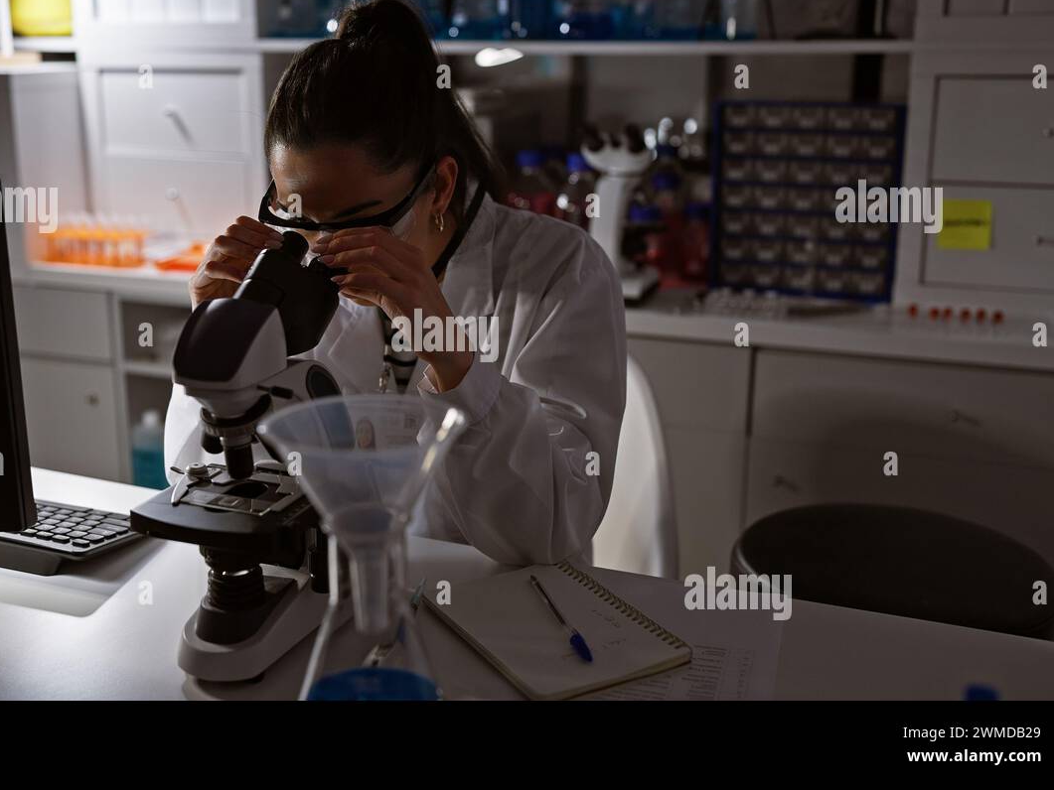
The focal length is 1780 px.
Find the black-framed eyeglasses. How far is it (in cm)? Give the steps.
Position in the image: (372, 220)
Endpoints: (258, 219), (417, 199)
Apparent size = sqrt((417 - 258)^2 + (219 - 199)^2) = 160 px
True size: about 14.1 cm
Depth = focal length * true size / apparent size = 1780 * 14.1 / 160 = 156.9 cm
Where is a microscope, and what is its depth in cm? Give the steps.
Position in the image: (247, 487)
Endpoints: (236, 681), (263, 251)
Apparent size = sqrt((263 - 236)^2 + (681 - 251)^2) = 431 px
True size: about 32.7 cm
Depth = focal length * true size / apparent size = 1780 * 32.7 / 431 = 135.0 cm
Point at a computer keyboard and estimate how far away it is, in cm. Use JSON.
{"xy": [74, 530], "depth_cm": 159.3}
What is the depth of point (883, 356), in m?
2.326
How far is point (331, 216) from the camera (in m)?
1.555
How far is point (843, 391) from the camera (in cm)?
235.7
